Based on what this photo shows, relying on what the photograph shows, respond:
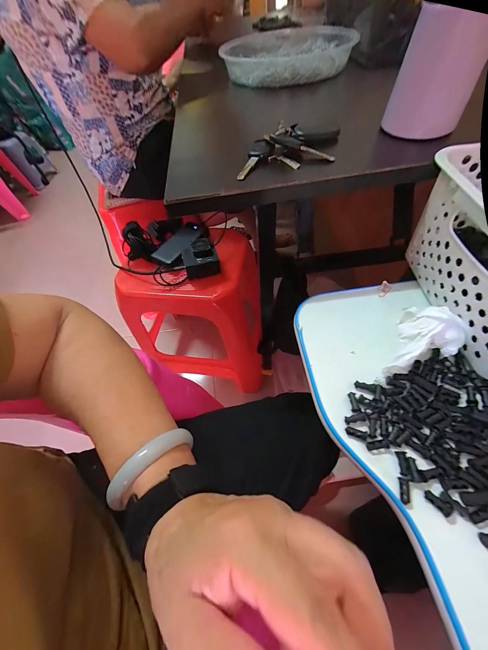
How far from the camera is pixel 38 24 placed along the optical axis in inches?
20.20

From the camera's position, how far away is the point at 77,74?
57.2 centimetres

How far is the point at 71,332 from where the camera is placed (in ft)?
0.74

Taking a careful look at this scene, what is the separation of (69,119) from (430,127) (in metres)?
0.82

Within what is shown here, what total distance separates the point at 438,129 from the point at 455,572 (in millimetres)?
398

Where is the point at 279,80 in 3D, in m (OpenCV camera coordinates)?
(0.063, -0.437, 0.436)

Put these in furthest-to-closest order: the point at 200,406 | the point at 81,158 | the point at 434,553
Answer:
1. the point at 81,158
2. the point at 200,406
3. the point at 434,553

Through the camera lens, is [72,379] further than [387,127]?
No

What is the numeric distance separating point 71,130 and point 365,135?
747mm

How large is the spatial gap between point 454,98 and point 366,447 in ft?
1.15

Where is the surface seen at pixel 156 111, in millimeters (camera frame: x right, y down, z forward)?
(-246, -599, 686)

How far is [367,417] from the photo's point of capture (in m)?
0.21

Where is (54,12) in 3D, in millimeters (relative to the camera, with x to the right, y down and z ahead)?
(-386, -637, 496)

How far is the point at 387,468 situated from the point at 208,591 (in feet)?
0.49

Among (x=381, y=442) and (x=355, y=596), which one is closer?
(x=355, y=596)

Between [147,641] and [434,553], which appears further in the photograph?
[147,641]

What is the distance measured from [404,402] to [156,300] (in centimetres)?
52.1

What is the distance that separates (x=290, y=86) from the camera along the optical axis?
41.7 cm

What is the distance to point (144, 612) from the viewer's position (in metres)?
0.22

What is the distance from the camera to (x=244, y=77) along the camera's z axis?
0.47 metres

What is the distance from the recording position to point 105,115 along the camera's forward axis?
24.29 inches

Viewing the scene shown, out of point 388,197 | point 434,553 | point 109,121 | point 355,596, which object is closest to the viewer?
point 355,596

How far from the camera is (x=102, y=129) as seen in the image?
2.073ft
